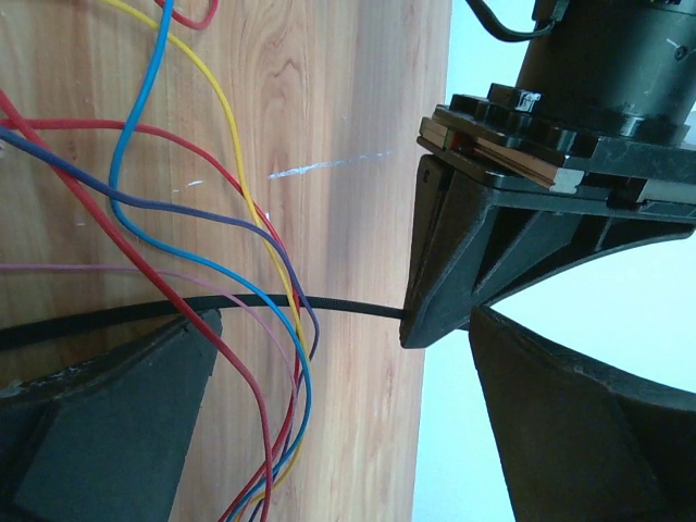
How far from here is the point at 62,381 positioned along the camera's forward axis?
80 mm

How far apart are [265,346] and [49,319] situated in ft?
0.328

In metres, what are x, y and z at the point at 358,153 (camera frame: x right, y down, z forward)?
(0.008, -0.065, 0.265)

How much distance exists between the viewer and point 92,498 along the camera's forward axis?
0.255ft

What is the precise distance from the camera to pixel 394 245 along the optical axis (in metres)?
0.356

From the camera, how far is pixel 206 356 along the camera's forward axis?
139 mm

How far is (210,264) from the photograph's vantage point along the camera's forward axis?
146 mm

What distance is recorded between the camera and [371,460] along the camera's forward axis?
0.365m

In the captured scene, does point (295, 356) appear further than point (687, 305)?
No

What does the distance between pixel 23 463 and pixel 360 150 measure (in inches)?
9.33

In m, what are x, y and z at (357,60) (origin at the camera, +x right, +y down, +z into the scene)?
(0.007, -0.117, 0.249)

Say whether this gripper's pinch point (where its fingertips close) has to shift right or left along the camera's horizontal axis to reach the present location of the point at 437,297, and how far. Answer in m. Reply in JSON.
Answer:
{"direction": "right", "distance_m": 0.043}

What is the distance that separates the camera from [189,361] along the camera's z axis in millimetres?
124

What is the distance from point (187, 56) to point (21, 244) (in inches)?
2.94

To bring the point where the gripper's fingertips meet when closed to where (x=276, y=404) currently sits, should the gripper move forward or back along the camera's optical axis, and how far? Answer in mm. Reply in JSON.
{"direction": "forward", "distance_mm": 56}

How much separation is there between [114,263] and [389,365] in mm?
305

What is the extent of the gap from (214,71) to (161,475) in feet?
0.408

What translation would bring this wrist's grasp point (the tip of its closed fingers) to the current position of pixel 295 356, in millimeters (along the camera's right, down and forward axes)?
(-19, 30, 67)

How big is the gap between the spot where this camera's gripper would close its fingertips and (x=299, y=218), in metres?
0.071

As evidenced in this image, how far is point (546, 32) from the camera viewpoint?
5.34 inches

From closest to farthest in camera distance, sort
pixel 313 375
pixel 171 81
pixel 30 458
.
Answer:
pixel 30 458, pixel 171 81, pixel 313 375

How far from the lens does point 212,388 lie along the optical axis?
160 millimetres

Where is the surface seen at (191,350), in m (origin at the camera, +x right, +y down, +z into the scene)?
(-0.045, 0.028, 0.125)

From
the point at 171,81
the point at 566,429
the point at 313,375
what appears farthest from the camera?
the point at 313,375

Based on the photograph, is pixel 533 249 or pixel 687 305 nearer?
pixel 533 249

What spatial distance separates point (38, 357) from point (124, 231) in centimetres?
3.8

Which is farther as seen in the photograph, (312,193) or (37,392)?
(312,193)
